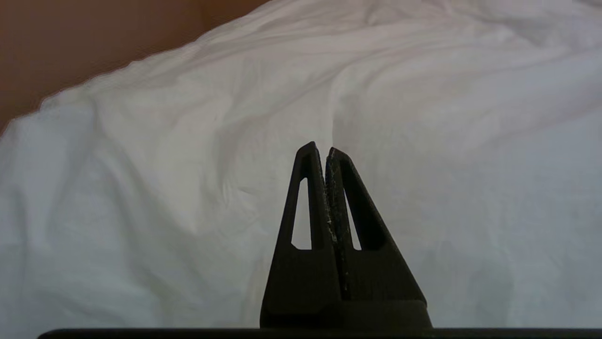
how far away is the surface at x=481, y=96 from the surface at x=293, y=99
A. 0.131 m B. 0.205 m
B
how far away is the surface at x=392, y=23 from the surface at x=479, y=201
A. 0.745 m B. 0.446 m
B
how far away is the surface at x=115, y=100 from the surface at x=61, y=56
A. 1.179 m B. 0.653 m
A
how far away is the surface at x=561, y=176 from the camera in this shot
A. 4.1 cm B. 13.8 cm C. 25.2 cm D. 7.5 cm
C
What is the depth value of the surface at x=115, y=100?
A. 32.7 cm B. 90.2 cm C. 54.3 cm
A
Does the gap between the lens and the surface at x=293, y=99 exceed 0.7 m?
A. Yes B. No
B
